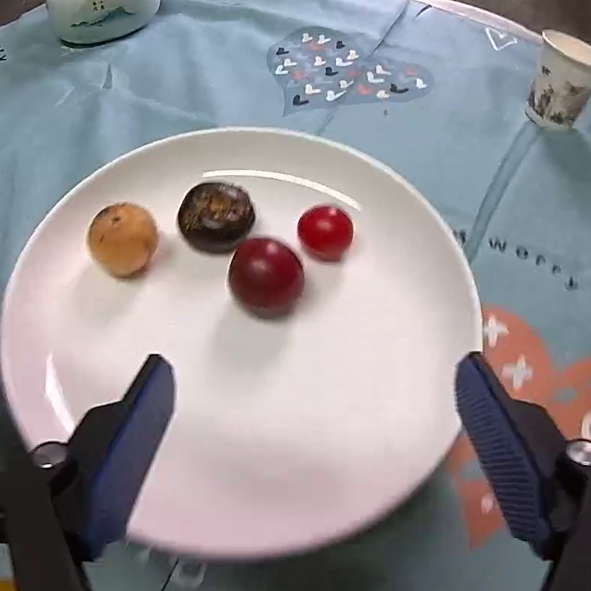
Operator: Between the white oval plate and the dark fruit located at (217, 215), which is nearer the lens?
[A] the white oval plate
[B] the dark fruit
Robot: A
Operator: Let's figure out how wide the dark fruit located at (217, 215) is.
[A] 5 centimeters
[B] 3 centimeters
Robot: A
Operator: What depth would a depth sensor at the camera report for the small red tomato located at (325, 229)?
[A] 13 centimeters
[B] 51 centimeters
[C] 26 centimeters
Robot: C
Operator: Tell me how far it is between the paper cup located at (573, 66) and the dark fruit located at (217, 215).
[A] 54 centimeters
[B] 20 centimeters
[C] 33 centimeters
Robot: C
